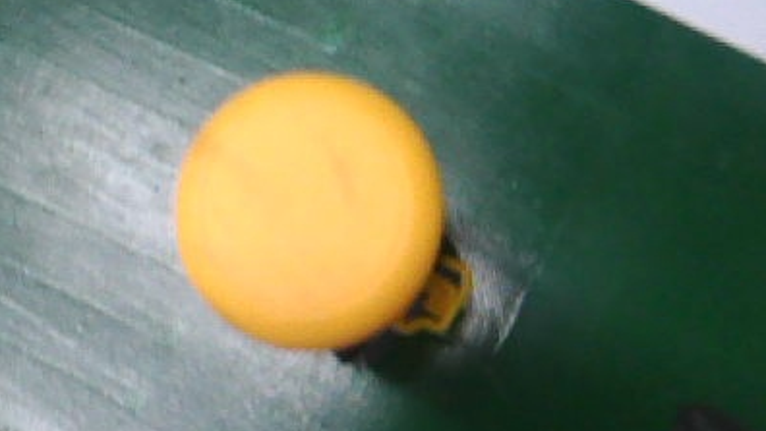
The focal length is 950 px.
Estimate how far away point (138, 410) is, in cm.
20.4
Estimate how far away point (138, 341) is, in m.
0.206
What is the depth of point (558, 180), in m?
0.200
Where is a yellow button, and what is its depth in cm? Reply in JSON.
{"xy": [308, 186], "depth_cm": 13.2}
